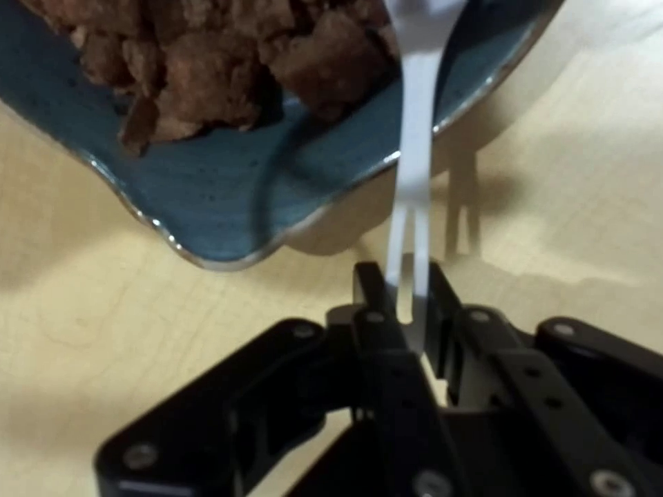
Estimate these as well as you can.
Query: Estimate the distance between the camera and point <222, 333>. Use inches. Tell me briefly.
Result: Close to 9.5 inches.
Query: What's the spatial distance between point <432, 363> and point <272, 256>, in inches? Answer in a sentence.
Result: It's about 3.6 inches.
Query: Range to point <455, 355>, in inches? Tell me briefly.
Result: Close to 5.2 inches.
Query: What distance separates point <139, 457> from point <455, 355>, in inches? Tell me briefly.
Result: roughly 3.2 inches
Query: Distance between point <625, 220> and point <159, 177> please
Use inches. Answer in a sentence.
Result: It comes to 6.6 inches.
Query: Need to know the nearer one: point <625, 220> or point <139, 457>. Tell me briefly.
Result: Point <139, 457>, by the look of it.
Query: What's nearer the camera in this picture, point <432, 363> or point <272, 256>? Tell me briefly.
Result: Closer: point <432, 363>
Query: Is point <159, 177> out past 10 inches from the camera?
Result: no
